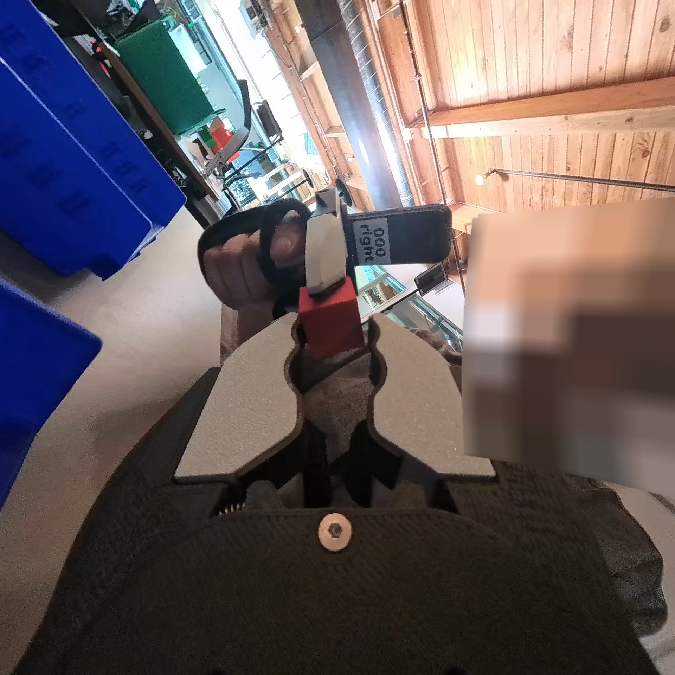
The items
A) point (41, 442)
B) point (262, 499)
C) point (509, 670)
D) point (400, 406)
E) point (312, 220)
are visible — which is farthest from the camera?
point (41, 442)

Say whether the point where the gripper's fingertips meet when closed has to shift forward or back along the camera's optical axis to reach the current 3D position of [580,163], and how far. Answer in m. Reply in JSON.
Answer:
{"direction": "forward", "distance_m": 2.345}

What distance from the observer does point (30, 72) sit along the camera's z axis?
1.036ft

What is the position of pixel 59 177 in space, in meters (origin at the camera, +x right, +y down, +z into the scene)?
(-0.218, -0.125, 0.222)

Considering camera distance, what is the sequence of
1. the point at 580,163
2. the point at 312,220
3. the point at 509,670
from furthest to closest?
the point at 580,163 > the point at 312,220 > the point at 509,670

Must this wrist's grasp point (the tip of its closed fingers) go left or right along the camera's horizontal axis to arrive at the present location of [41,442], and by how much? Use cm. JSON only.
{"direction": "left", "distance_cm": 18.5}

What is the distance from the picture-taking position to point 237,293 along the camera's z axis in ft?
0.702

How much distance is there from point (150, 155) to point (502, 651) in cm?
53.0

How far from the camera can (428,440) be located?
6.9cm

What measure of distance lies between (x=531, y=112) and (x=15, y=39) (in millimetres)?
3194

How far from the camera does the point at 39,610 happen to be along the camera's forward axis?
0.138 m

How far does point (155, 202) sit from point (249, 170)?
547.9 centimetres

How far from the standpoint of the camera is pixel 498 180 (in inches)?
135.01

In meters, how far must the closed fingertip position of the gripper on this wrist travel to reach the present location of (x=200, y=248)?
0.140

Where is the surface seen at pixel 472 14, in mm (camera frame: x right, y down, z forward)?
(1239, -2964, 2596)

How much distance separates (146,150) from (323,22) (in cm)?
440.7

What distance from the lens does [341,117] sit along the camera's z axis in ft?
12.651

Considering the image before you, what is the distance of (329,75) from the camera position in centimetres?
355.1

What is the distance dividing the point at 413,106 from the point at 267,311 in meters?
4.749

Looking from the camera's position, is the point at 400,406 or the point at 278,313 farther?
the point at 278,313

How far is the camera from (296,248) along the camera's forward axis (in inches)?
6.61

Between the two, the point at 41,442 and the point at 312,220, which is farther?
the point at 41,442

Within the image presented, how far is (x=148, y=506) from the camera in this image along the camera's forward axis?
0.057m

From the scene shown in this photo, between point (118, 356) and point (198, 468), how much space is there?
0.906 feet

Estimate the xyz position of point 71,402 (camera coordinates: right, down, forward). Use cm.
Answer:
(-19.6, 4.8, 20.8)

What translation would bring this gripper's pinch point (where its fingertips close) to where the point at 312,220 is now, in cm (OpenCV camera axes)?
(-1.3, -5.1, 0.3)

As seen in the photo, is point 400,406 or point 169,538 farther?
point 400,406
